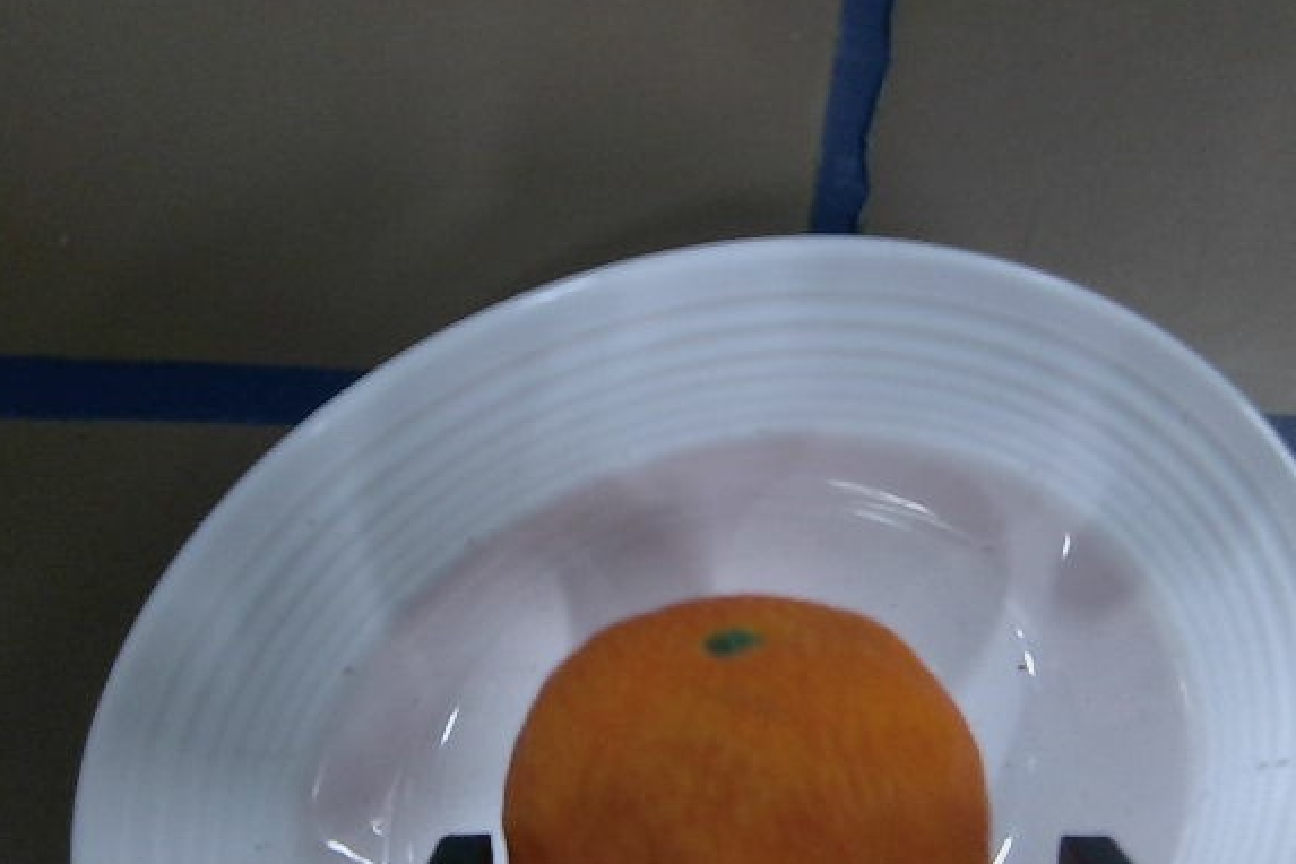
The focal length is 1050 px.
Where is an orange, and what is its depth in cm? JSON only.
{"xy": [749, 799], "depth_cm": 13.4}
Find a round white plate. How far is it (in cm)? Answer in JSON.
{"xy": [935, 439], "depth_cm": 16.0}
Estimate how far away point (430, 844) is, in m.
0.186
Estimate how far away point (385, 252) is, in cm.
16.3
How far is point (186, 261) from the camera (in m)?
0.159
